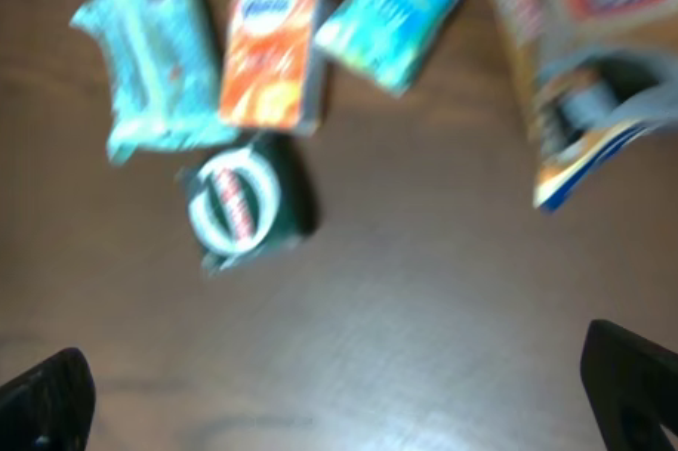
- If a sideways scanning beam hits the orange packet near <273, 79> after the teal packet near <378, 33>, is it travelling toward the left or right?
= left
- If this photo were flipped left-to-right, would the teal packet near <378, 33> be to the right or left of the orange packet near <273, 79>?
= left
